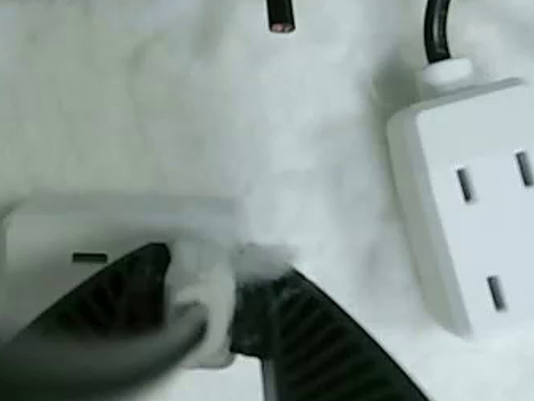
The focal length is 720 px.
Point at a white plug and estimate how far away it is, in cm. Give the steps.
Location: (482, 179)
Edges: (453, 60), (518, 327)
Apparent span = sqrt((518 - 453)^2 + (327 - 60)^2) = 275 px
Real span ≈ 4.8 cm
Depth = focal length * real span / apparent span = 720 * 4.8 / 275 = 12.6 cm
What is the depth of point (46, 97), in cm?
13.5
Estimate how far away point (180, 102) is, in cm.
13.5
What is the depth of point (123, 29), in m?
0.13
